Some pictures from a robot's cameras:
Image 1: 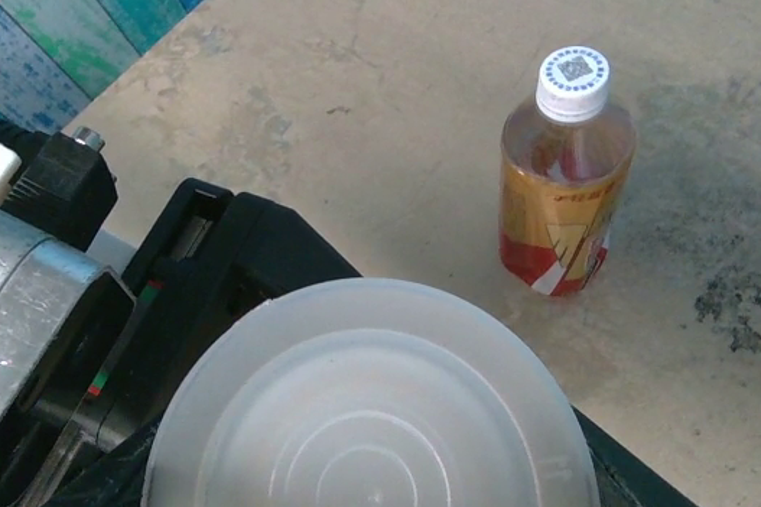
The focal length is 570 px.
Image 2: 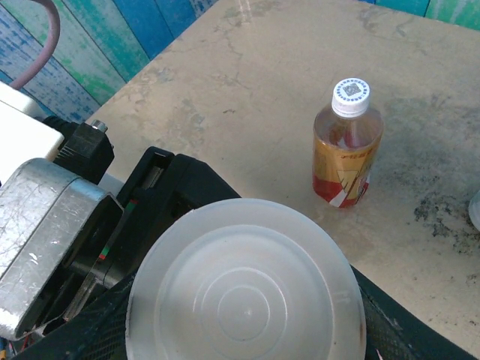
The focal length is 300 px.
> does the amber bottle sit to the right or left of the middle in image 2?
right
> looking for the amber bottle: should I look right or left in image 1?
right
